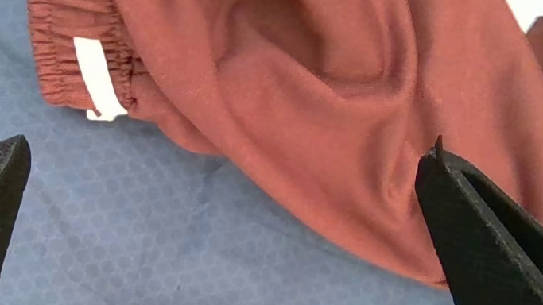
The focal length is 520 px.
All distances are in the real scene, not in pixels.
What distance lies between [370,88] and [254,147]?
5.7 cm

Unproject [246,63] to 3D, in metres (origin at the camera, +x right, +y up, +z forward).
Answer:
(-0.011, 0.036, 0.215)

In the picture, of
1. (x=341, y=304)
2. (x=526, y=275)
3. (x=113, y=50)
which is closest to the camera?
(x=526, y=275)

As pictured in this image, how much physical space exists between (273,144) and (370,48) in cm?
5.7

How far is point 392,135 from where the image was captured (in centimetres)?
23.5

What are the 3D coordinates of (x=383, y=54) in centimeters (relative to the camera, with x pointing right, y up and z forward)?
(4.7, 4.2, 23.4)

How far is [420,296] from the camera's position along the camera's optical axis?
0.29 metres

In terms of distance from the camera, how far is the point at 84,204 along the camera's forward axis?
0.23 meters

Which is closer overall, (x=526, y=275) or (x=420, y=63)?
(x=526, y=275)

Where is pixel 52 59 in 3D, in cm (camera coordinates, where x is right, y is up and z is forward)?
(-8.8, 3.7, 19.7)

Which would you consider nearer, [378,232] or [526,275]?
[526,275]

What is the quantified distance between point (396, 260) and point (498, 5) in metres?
0.13

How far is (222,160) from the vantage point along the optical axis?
25.9 centimetres

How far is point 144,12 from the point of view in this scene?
0.19m

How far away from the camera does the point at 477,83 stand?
26.1 cm

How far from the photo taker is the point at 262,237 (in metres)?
0.26

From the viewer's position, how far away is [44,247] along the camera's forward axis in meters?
0.22

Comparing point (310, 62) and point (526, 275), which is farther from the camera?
point (310, 62)

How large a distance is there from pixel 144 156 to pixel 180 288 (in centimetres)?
6.7

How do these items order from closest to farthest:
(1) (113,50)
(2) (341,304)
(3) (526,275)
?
(3) (526,275) → (1) (113,50) → (2) (341,304)

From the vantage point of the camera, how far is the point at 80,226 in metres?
0.23
